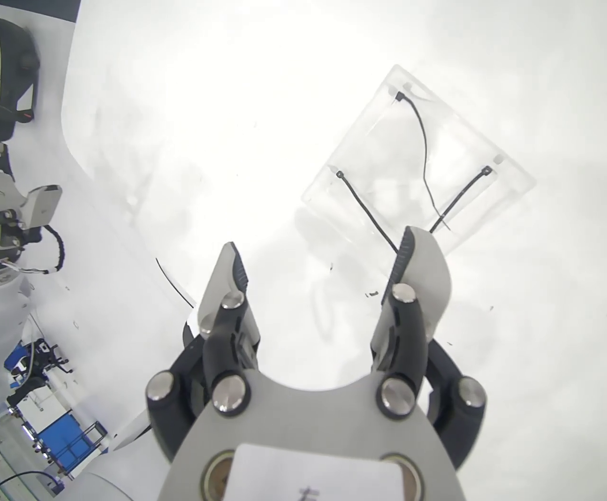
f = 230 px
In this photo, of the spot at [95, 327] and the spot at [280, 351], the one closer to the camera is the spot at [280, 351].
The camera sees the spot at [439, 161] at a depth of 14.6 centimetres.
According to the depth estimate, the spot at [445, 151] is 14.3 centimetres from the camera.
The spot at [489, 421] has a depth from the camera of 19.8 centimetres.
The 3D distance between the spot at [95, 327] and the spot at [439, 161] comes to 306.6 centimetres.
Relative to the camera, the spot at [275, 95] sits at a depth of 17.5 centimetres.
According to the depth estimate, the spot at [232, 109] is 19.5 centimetres from the camera.
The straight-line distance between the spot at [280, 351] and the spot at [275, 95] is 26.6 centimetres.
